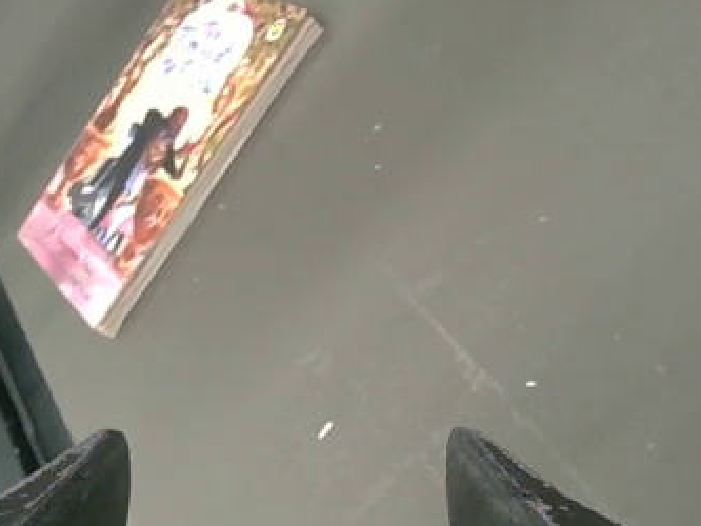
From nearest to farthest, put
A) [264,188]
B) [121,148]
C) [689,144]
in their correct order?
[689,144] < [264,188] < [121,148]

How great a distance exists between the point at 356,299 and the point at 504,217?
7.2 centimetres

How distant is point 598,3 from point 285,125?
6.20 inches

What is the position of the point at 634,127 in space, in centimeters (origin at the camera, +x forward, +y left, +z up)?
(32.3, -10.7, 5.1)

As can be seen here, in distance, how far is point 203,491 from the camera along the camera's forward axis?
0.366 m

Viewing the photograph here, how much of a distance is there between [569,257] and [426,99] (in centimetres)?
10.8

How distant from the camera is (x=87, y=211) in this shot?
0.478m

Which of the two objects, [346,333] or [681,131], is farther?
[346,333]

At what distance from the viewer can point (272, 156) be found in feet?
1.387

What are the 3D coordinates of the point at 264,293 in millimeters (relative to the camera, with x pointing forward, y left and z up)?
(391, 41, -15)

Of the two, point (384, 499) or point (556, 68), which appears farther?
point (556, 68)

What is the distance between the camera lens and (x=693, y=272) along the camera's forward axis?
29.0cm

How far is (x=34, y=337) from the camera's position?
0.475 meters

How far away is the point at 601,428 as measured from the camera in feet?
0.936

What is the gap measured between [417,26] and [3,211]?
0.309m

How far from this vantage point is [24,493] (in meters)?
0.103

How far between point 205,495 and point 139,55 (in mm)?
283

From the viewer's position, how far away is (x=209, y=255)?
1.381 ft

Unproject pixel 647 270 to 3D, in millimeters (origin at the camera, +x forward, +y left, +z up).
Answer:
(299, -105, -3)

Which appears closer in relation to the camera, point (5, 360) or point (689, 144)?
point (689, 144)

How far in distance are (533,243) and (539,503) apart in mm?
230

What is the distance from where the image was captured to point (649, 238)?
0.994 feet

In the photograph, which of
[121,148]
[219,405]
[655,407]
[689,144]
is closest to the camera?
[655,407]
